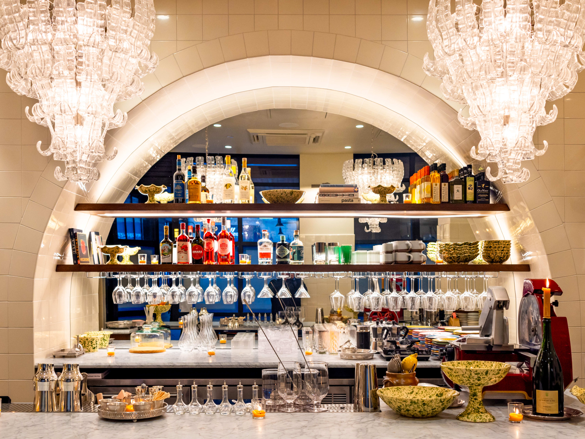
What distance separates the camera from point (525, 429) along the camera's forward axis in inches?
80.8

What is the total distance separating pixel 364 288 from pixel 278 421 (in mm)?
5466

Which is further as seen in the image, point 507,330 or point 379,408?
point 507,330

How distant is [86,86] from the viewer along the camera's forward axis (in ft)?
7.74

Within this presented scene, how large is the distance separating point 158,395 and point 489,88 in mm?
2040

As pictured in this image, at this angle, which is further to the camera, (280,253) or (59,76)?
(280,253)

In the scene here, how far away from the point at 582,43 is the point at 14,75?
8.65 feet

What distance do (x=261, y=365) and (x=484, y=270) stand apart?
1.81 m

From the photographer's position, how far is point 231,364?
380 cm

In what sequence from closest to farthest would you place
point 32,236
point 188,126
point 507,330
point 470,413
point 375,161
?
1. point 470,413
2. point 507,330
3. point 32,236
4. point 188,126
5. point 375,161

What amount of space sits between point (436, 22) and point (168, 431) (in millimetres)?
2132

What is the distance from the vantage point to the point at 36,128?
3.80m

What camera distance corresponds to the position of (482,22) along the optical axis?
2262 mm

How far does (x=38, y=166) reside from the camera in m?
3.79

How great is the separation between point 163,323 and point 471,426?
4.89 metres

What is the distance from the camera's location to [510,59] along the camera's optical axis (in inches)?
87.4

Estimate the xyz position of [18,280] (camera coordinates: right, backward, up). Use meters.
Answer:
(-1.97, -3.73, -0.43)

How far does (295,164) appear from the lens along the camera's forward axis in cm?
816

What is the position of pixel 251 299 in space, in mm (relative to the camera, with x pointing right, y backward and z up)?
(-339, -4301, -660)

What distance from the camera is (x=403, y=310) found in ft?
20.3

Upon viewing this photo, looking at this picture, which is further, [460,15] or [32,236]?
[32,236]

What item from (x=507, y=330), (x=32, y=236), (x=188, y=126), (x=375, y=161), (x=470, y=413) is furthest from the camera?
(x=375, y=161)

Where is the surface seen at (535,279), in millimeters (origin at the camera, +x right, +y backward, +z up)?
(1456, -3111, -360)
